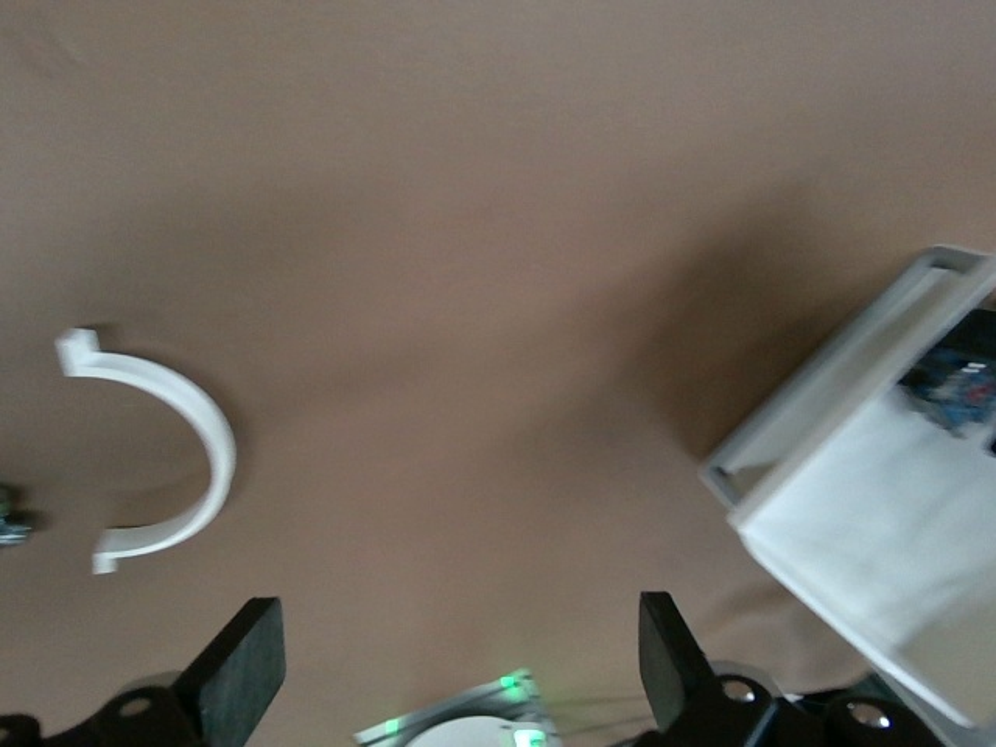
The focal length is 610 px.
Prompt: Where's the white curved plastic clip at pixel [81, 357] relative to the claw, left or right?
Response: left

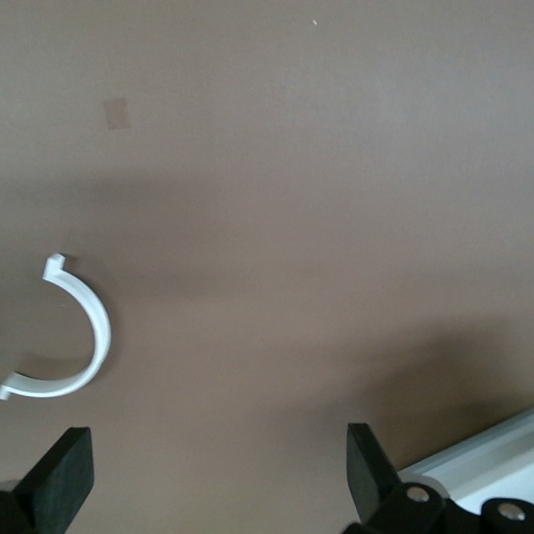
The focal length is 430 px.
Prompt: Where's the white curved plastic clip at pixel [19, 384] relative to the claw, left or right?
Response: left

